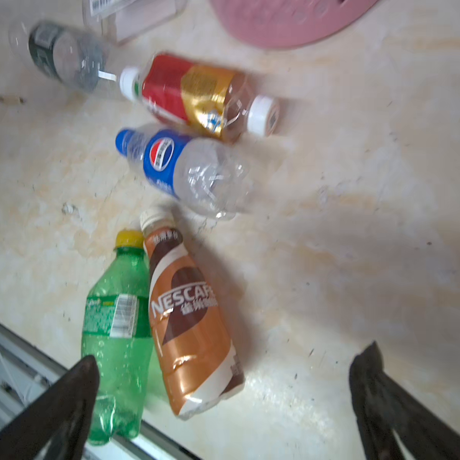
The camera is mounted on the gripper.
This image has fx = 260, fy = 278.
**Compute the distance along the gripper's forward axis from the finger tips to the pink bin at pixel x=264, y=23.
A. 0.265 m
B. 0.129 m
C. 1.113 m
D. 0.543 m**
A

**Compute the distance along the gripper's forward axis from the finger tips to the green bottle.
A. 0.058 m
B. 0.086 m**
B

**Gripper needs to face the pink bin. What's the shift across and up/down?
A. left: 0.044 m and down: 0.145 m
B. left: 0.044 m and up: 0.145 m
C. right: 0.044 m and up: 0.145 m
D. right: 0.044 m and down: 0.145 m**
C

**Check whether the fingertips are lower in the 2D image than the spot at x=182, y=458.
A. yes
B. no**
B

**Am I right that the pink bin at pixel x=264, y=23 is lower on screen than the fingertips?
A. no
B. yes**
A

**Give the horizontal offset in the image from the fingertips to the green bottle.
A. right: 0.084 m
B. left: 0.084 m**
B

